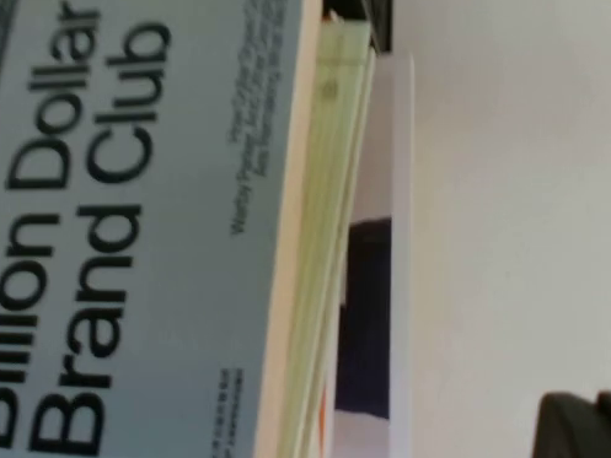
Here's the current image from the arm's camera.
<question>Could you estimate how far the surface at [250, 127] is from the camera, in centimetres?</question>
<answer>21.9 cm</answer>
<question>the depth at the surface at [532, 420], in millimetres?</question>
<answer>313 mm</answer>
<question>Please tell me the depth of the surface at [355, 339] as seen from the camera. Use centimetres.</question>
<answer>29.5 cm</answer>
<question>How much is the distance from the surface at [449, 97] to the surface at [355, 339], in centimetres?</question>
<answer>14.2 cm</answer>
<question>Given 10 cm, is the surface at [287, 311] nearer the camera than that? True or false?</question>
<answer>false</answer>
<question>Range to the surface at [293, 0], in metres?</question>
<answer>0.231 m</answer>
